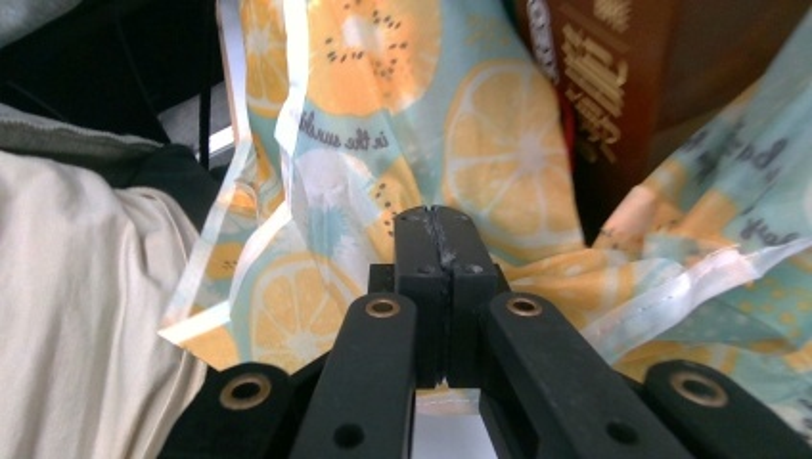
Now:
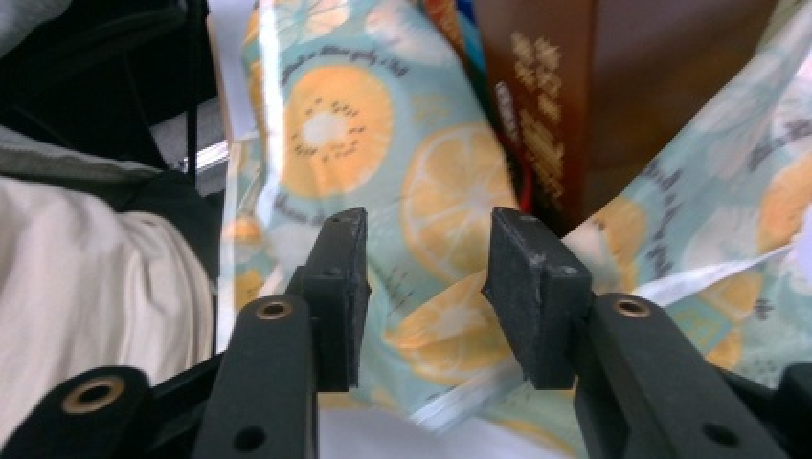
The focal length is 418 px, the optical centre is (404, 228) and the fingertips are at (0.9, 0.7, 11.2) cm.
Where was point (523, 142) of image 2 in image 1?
[566, 74]
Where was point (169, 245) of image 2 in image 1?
[167, 218]
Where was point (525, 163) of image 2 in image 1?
[567, 103]
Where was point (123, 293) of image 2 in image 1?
[116, 266]
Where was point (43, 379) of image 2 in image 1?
[30, 355]
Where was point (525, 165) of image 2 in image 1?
[567, 106]
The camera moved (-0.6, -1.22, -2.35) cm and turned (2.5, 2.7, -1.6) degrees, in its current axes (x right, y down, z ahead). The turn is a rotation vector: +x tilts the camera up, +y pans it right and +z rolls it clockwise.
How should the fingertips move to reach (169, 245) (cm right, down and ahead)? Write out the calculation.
In image 1: (167, 218)
Lens distortion: small
With the camera's turn undone = (167, 218) rotated by (-2.5, -2.7, 1.6) degrees = (140, 229)
Shift in x = 140 - 169 = -29 px
Pixels from centre = 140 - 404 = -264 px
Depth = (focal length * move right - pixels from centre * move ahead) / shift = (418 * (-0.6) - (-264) * (-2.35)) / (-29) = (-250.8 - 620.4) / (-29) = -871.2 / (-29) = 30.0 cm
Right of the camera ≈ -17.1 cm
Down from the camera ≈ 1.2 cm
From the fingertips = (right, down, depth) - fingertips = (-17.1, 1.2, 30.0) - (0.9, 0.7, 11.2) = (-18.0, 0.5, 18.8) cm
Between the fingers? no
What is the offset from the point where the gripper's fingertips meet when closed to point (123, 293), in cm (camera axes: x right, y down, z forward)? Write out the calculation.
In image 1: (116, 266)
Lens distortion: small
With the camera's turn undone = (116, 266) rotated by (-2.5, -2.7, 1.6) degrees = (83, 277)
Shift in x = 83 - 123 = -40 px
Pixels from centre = 83 - 404 = -321 px
Depth = (focal length * move right - pixels from centre * move ahead) / shift = (418 * (-0.6) - (-321) * (-2.35)) / (-40) = (-250.8 - 754.35) / (-40) = -1005.15 / (-40) = 25.1 cm
Right of the camera ≈ -17.1 cm
Down from the camera ≈ 3.9 cm
From the fingertips = (right, down, depth) - fingertips = (-17.1, 3.9, 25.1) - (0.9, 0.7, 11.2) = (-18.0, 3.2, 13.9) cm
Between the fingers? no
